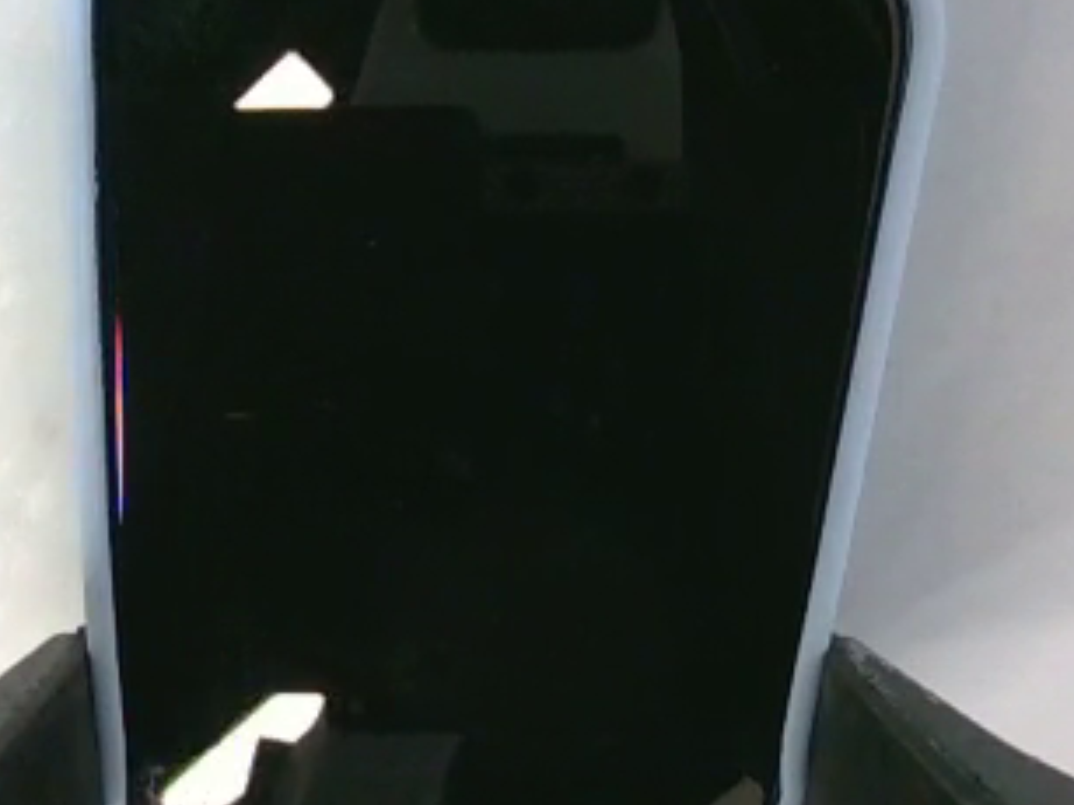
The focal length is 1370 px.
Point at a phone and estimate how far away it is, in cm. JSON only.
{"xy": [502, 162], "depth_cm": 12.1}
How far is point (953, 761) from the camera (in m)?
0.104
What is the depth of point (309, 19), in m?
0.117
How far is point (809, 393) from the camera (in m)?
0.130
